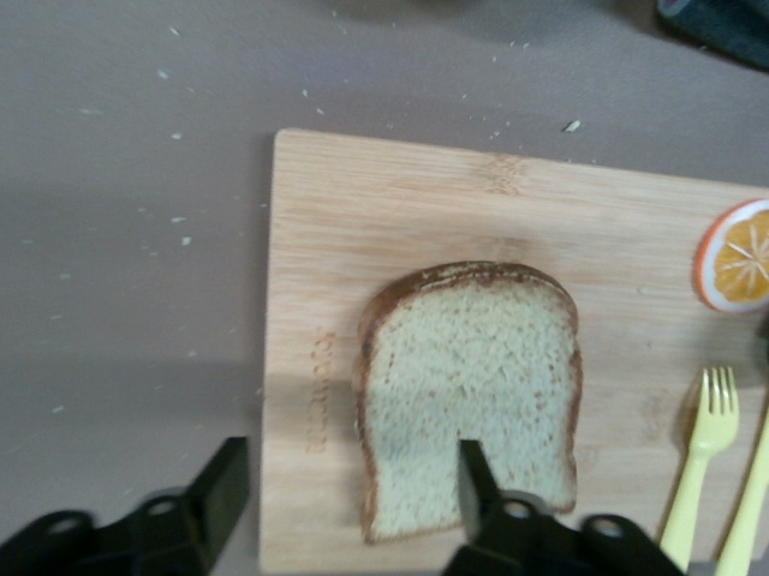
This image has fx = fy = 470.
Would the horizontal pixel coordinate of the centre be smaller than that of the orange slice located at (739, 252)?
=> yes
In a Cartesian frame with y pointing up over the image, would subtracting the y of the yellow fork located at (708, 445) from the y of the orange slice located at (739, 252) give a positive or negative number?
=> positive
